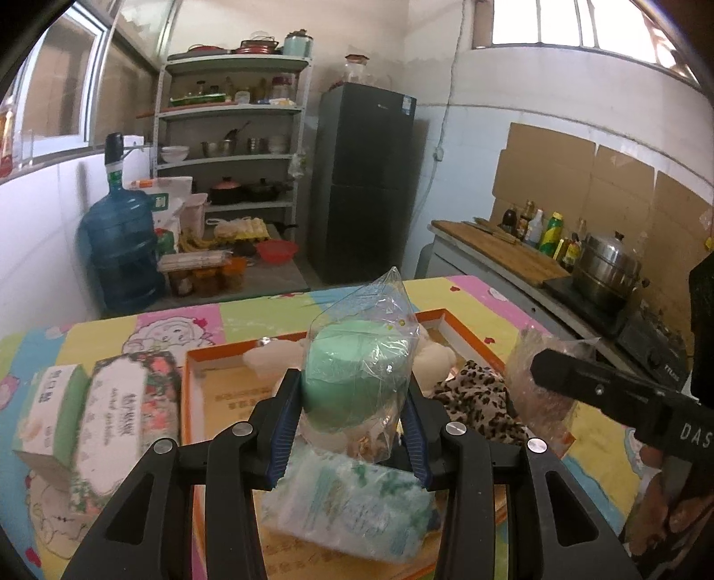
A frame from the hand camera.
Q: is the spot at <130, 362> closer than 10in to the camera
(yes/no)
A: Yes.
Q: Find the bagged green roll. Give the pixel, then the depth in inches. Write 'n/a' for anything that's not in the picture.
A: <355, 379>, 3.5in
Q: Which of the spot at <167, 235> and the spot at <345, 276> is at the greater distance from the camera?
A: The spot at <345, 276>.
